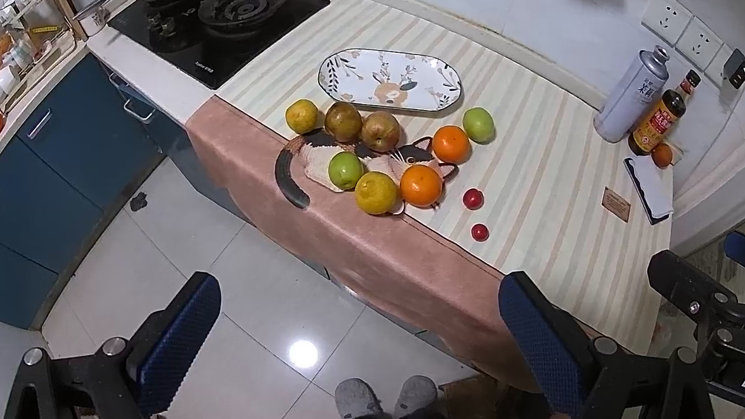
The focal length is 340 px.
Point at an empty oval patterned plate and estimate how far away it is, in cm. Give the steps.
Position in the image: (389, 79)
Opposite edges: (317, 75), (463, 88)
Span in the image = √((463 − 317)² + (88 − 75)²) = 147 px
Physical span ≈ 28.7 cm
Distance from the camera = focal length × physical span / span in the image = 340 × 28.7 / 147 = 66.4 cm
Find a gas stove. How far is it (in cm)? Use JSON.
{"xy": [223, 21], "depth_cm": 75.6}
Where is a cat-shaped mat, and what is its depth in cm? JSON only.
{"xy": [411, 155], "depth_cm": 57.8}
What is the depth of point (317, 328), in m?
1.145
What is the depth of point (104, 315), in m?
1.106
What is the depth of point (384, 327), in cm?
114.8
